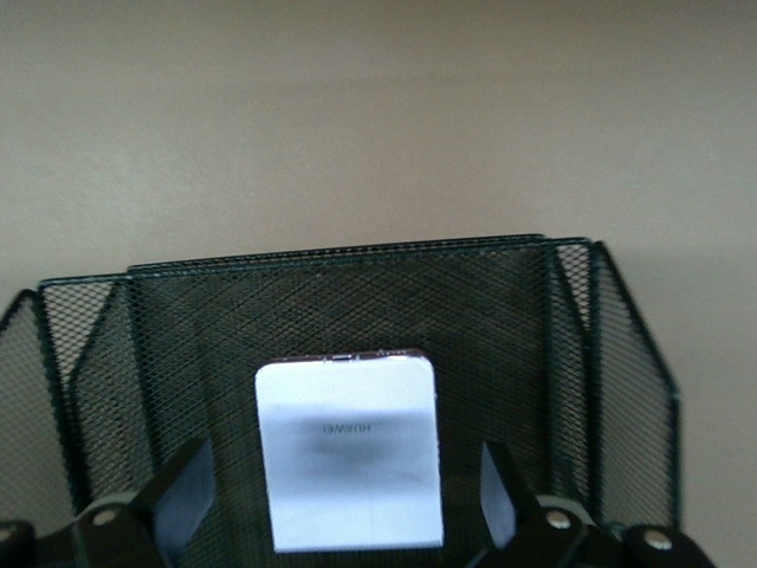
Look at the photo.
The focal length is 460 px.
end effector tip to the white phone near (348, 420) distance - 1.0 inches
